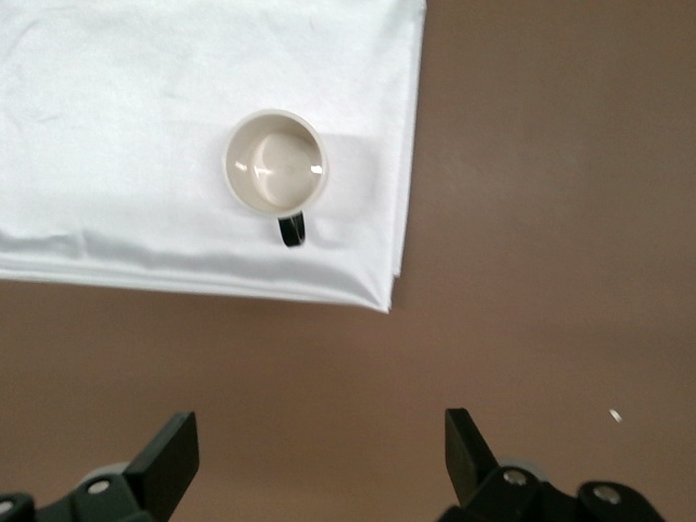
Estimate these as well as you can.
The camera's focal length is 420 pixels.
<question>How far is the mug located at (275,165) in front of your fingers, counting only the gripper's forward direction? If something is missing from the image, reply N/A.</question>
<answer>~31.4 cm</answer>
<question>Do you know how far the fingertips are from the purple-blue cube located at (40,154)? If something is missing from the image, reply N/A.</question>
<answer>N/A</answer>
